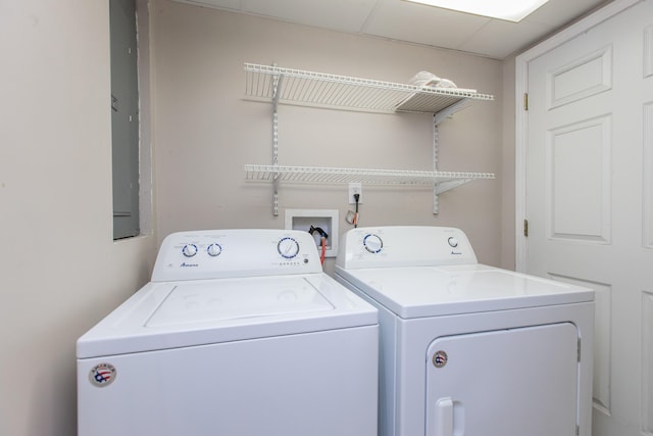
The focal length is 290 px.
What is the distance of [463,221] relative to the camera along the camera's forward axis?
185 cm

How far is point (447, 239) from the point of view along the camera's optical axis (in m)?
1.49

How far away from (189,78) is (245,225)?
0.78 meters

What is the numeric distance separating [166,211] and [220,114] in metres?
0.56

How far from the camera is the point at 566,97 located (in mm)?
1539

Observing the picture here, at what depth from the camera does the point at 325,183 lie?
5.33 feet

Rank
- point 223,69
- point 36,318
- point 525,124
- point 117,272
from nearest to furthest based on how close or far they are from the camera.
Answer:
point 36,318 < point 117,272 < point 223,69 < point 525,124

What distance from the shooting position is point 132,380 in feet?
1.93

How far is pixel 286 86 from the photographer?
152 cm

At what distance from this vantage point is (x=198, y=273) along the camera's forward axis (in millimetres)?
1107

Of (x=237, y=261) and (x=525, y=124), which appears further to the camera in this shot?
(x=525, y=124)

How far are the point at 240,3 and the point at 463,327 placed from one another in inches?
67.1

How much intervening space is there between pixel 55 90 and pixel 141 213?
0.73 metres

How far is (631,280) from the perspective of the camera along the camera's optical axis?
129 cm

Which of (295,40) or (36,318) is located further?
(295,40)

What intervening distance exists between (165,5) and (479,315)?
1883 mm

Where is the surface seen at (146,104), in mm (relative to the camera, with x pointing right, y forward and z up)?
(-822, 1310, 517)

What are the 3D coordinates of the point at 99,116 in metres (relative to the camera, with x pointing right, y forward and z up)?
(-0.69, 0.87, 0.30)

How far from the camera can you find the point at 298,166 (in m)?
1.49

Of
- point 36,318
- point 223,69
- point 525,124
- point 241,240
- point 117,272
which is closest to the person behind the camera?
point 36,318

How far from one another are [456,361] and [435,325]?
13 centimetres

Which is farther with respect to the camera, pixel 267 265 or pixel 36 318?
pixel 267 265

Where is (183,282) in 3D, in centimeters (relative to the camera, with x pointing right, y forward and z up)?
(-54, 108, -24)
